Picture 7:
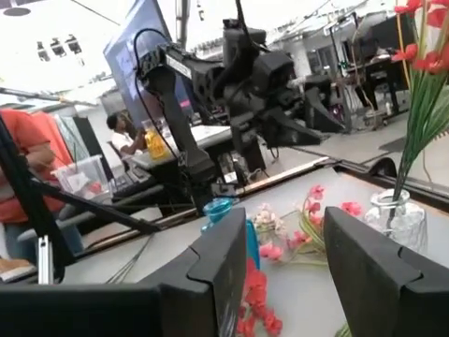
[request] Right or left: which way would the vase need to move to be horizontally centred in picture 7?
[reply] left
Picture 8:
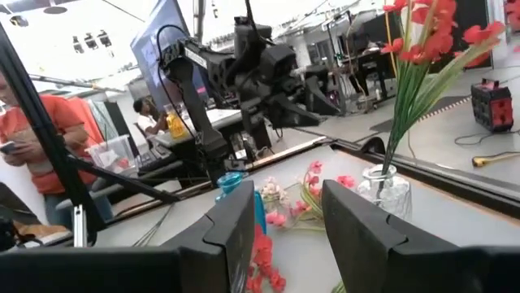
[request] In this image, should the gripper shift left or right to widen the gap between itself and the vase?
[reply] left
